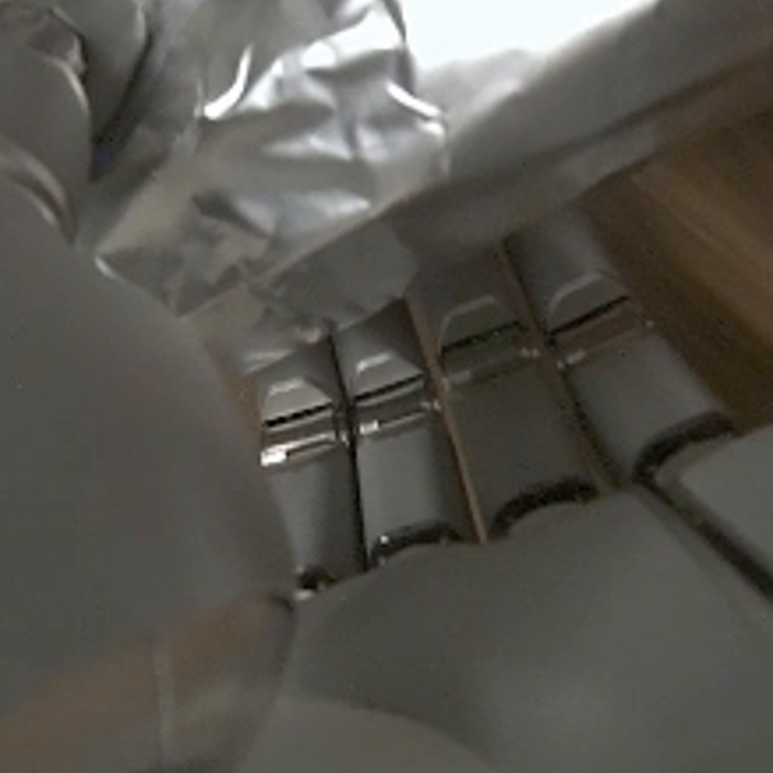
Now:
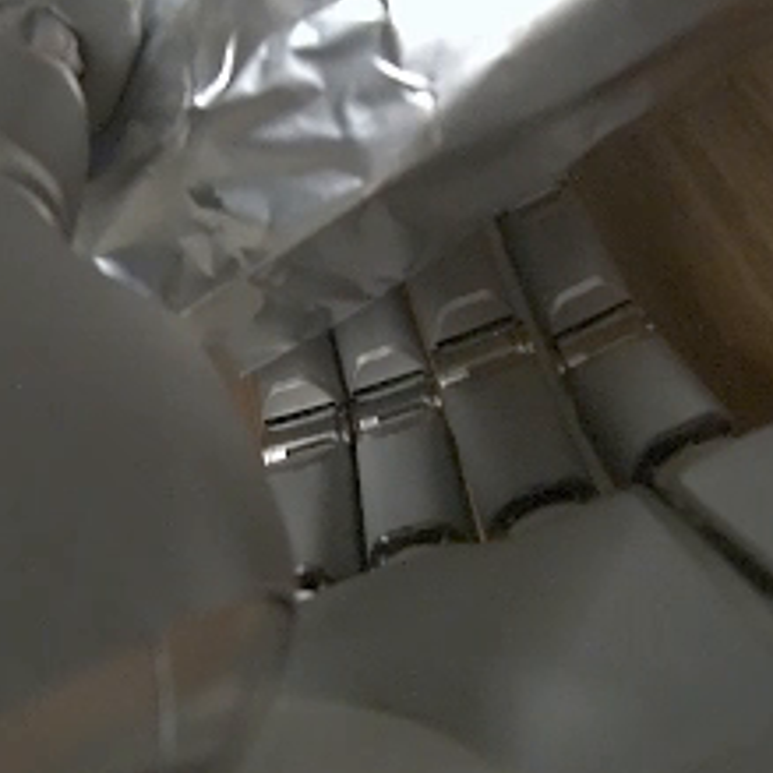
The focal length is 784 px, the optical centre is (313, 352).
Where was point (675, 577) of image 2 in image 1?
on the gripper
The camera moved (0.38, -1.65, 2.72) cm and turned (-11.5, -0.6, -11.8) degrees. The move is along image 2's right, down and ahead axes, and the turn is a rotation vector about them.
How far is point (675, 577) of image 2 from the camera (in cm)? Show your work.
In image 1: it moves with the camera, so can't triangulate
Depth by eye ≈ 6.2 cm
